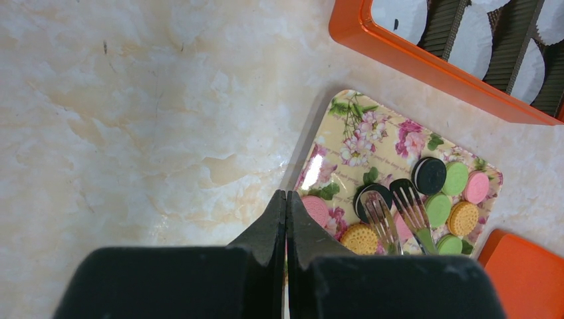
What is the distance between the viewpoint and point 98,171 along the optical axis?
0.763 ft

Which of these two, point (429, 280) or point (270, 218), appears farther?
point (270, 218)

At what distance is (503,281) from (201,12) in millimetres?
579

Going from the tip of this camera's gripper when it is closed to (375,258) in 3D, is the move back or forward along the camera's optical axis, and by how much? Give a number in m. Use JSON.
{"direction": "back", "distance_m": 0.116}

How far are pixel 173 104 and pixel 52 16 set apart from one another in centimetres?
9.9

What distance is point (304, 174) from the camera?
0.30 metres

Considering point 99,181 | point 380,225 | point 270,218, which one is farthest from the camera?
point 380,225

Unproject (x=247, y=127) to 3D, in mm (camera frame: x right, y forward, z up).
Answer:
(-37, 269, 30)

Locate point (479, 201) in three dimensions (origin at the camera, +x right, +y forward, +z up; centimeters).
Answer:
(26.5, 39.2, -5.8)

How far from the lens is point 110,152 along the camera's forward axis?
0.23 m

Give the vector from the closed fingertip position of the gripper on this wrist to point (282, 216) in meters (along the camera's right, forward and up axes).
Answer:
(-0.002, -0.043, -0.002)

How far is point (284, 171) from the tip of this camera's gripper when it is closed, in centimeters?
14.2

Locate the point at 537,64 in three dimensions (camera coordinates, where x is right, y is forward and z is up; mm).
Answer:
(326, 370, 125)

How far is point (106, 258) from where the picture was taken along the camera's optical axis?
0.108ft

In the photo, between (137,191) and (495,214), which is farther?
(495,214)

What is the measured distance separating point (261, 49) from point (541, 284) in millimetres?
628

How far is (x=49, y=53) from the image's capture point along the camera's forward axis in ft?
0.68

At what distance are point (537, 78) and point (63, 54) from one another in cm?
52.2

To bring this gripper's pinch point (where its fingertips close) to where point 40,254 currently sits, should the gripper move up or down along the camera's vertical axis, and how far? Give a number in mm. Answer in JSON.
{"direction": "down", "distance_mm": 57}

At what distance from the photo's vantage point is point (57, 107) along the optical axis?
8.45 inches

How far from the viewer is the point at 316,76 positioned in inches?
11.14

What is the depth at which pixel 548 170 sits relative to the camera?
1.485 ft

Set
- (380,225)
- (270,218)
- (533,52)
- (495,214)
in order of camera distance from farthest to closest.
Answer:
(495,214) → (533,52) → (380,225) → (270,218)

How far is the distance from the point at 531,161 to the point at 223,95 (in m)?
0.47

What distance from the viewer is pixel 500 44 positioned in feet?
1.08

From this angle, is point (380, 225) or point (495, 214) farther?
point (495, 214)

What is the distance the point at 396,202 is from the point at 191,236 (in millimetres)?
231
